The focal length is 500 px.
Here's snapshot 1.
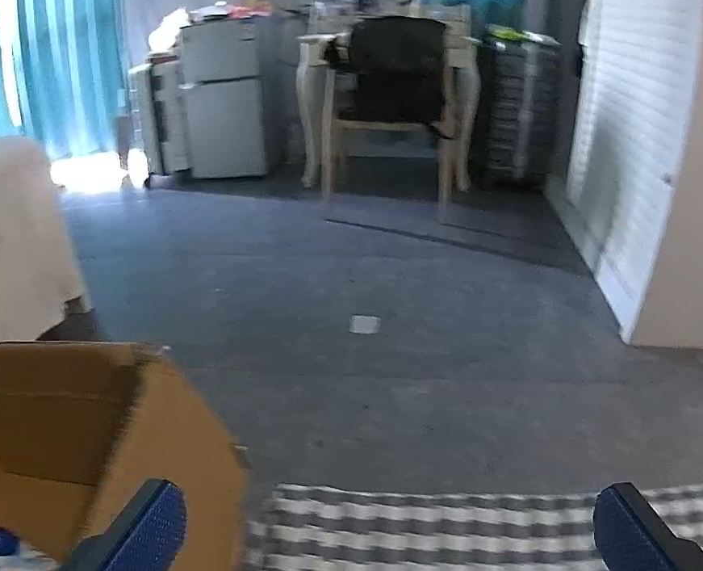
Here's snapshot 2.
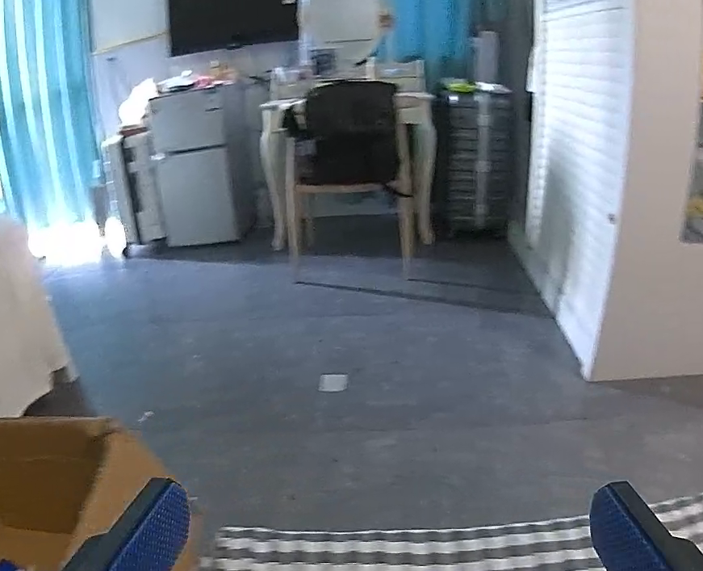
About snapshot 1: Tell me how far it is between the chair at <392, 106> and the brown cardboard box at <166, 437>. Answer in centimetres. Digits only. 156
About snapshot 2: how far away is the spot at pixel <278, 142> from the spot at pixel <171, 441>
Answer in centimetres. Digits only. 143
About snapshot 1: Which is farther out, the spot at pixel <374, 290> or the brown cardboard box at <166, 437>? spot at pixel <374, 290>
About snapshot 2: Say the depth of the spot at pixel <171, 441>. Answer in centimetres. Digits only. 121
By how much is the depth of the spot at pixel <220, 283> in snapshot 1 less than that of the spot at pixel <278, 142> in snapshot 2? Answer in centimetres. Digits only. 60
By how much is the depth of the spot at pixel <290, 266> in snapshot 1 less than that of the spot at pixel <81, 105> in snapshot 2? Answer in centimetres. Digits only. 99
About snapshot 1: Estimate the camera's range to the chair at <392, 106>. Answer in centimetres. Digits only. 163
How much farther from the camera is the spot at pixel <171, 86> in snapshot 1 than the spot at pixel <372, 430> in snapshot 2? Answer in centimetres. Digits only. 97
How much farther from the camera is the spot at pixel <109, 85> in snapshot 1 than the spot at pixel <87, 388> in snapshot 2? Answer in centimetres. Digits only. 117
